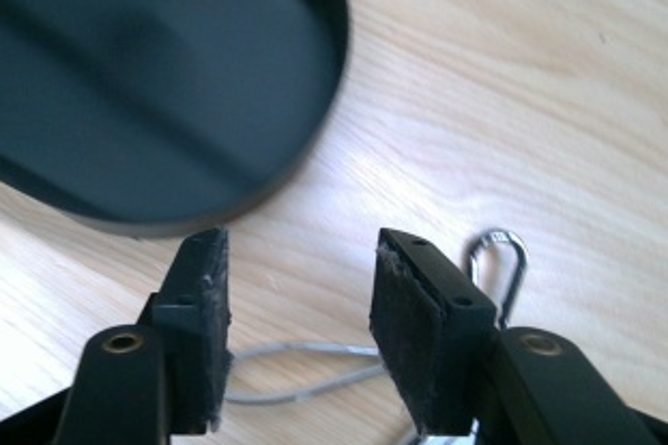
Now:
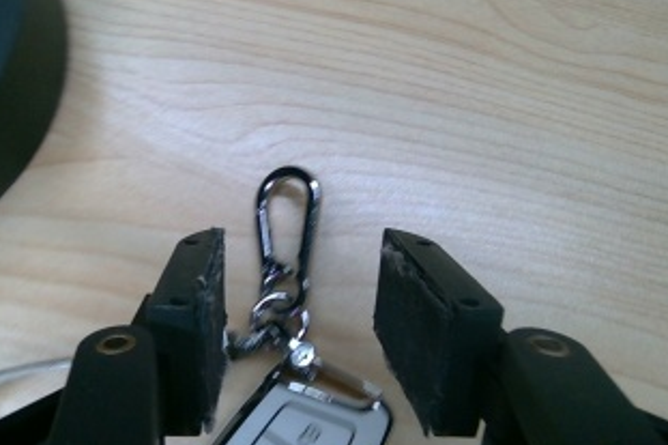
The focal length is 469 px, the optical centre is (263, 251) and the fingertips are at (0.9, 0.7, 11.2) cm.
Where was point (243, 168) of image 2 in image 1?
[459, 221]
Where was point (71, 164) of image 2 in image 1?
[326, 188]
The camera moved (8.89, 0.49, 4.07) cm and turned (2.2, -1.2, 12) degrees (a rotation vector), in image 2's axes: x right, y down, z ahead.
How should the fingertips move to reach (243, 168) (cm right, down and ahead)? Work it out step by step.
In image 1: (459, 221)
Lens distortion: small
Corrected for the turn = (459, 221) rotated by (-2.2, 1.2, -12) degrees = (461, 197)
Shift in x = 461 - 243 = 218 px
Pixels from centre = 461 - 263 = 198 px
Depth = (focal length * move right - pixels from centre * move ahead) / shift = (469 * 8.89 - 198 * 4.07) / 218 = (4169.41 - 805.86) / 218 = 3363.55 / 218 = 15.4 cm
Right of the camera = (x - centre x) * depth / focal length = (243 - 263) * 15.4 / 469 = -0.7 cm
Down from the camera = (y - centre y) * depth / focal length = (168 - 251) * 15.4 / 469 = -2.7 cm
From the fingertips = (right, down, depth) - fingertips = (-0.7, -2.7, 15.4) - (0.9, 0.7, 11.2) = (-1.6, -3.4, 4.2) cm
Is that point where the fingertips would close? no
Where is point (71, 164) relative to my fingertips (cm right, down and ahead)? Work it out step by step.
In image 1: (326, 188)
Lens distortion: small
Corrected for the turn = (326, 188) rotated by (-2.2, 1.2, -12) degrees = (323, 193)
Shift in x = 323 - 71 = 252 px
Pixels from centre = 323 - 263 = 60 px
Depth = (focal length * move right - pixels from centre * move ahead) / shift = (469 * 8.89 - 60 * 4.07) / 252 = (4169.41 - 244.2) / 252 = 3925.21 / 252 = 15.6 cm
Right of the camera = (x - centre x) * depth / focal length = (71 - 263) * 15.6 / 469 = -6.4 cm
Down from the camera = (y - centre y) * depth / focal length = (164 - 251) * 15.6 / 469 = -2.9 cm
From the fingertips = (right, down, depth) - fingertips = (-6.4, -2.9, 15.6) - (0.9, 0.7, 11.2) = (-7.3, -3.6, 4.4) cm
Is that point where the fingertips would close? no
